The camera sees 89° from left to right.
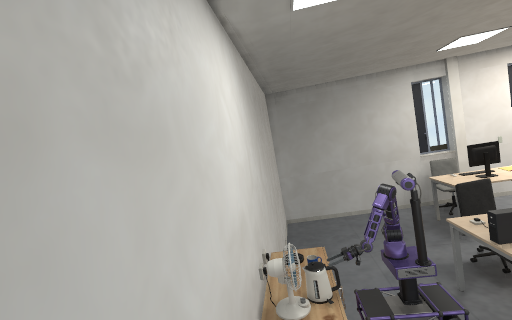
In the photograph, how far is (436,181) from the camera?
416.0 centimetres

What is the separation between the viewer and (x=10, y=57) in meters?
0.352

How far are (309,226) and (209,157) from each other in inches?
172.52

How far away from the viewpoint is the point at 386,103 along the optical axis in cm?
503.0

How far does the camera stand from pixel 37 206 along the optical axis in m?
0.355

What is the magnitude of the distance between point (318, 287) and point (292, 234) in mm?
3358

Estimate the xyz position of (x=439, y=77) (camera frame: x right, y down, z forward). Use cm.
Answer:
(349.9, -157.3, 500.9)

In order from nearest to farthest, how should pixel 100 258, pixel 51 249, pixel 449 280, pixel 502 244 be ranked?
pixel 51 249
pixel 100 258
pixel 502 244
pixel 449 280

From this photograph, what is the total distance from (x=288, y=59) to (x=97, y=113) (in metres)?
2.896

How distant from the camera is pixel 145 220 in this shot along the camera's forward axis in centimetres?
59.3

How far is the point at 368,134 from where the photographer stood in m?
5.126

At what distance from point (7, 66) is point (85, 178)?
0.187 m

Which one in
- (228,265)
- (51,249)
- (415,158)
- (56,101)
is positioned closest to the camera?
(51,249)

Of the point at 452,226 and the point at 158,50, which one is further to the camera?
the point at 452,226

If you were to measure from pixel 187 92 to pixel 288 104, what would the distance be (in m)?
4.447

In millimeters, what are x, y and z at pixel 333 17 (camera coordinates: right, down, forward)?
(626, -1151, 2123)

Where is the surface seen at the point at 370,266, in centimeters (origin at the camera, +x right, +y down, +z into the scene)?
(145.9, 135.7, 334.8)

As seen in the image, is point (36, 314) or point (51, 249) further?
point (51, 249)

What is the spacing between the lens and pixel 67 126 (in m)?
0.425

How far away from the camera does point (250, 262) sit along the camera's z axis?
156.7 cm

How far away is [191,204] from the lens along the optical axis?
858mm

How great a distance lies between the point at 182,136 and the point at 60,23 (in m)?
0.465

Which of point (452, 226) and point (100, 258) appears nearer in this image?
point (100, 258)
